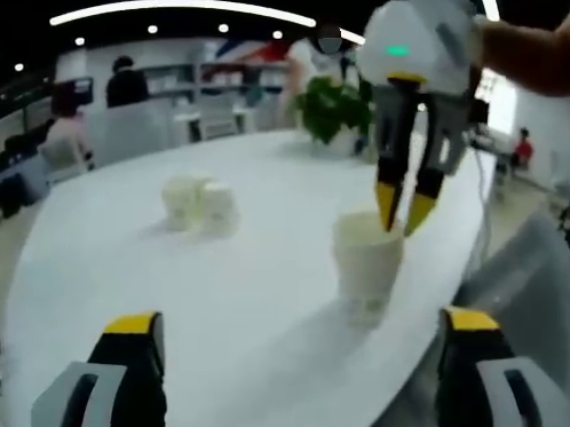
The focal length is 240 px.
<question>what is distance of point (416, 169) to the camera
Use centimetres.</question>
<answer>79.0 centimetres</answer>
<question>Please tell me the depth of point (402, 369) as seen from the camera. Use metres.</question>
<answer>0.189 metres</answer>
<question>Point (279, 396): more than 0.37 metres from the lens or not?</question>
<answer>No</answer>
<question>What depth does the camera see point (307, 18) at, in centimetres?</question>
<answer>353.6 centimetres</answer>
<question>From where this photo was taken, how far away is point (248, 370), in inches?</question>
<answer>7.9 inches</answer>
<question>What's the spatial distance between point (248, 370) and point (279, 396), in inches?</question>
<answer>1.6 inches</answer>
